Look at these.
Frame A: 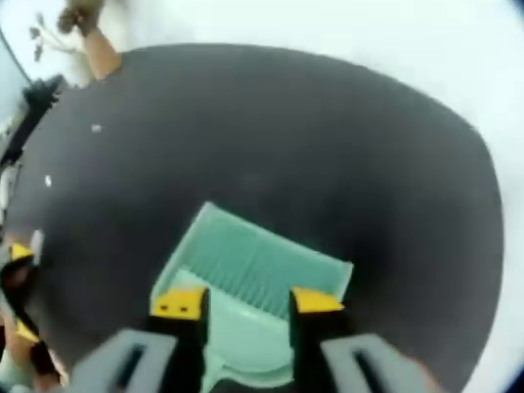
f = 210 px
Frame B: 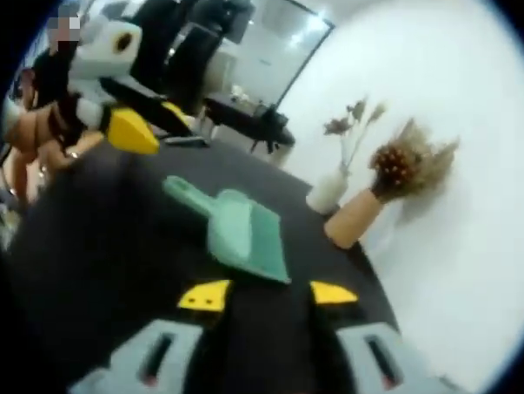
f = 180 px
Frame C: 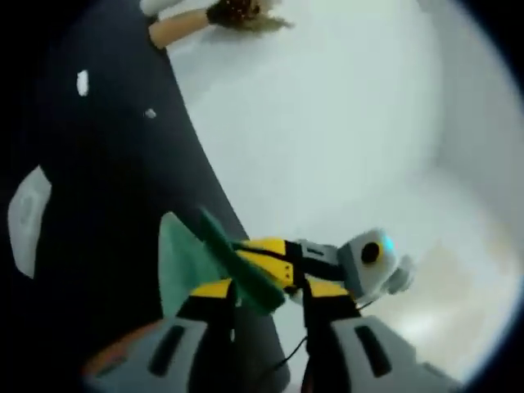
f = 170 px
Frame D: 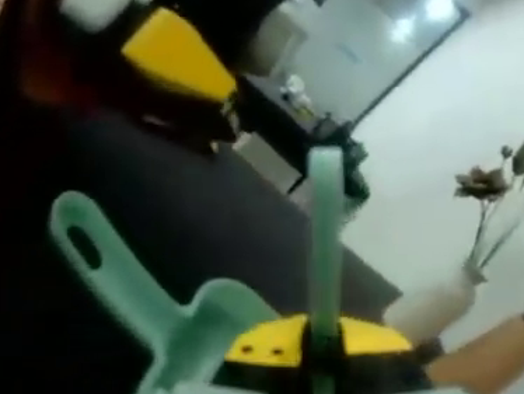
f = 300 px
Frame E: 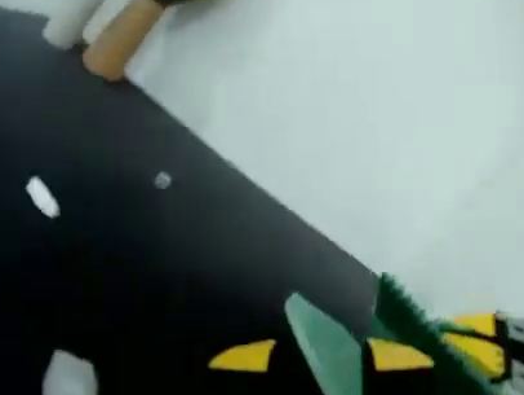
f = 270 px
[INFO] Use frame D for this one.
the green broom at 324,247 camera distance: 3.4 inches
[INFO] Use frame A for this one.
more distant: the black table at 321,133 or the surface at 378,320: the black table at 321,133
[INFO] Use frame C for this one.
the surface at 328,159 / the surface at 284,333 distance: 28.8 inches
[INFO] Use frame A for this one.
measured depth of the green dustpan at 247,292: 5.7 inches
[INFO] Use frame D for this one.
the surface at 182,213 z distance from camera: 9.5 inches
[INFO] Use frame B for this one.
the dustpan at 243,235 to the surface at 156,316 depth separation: 4.5 inches
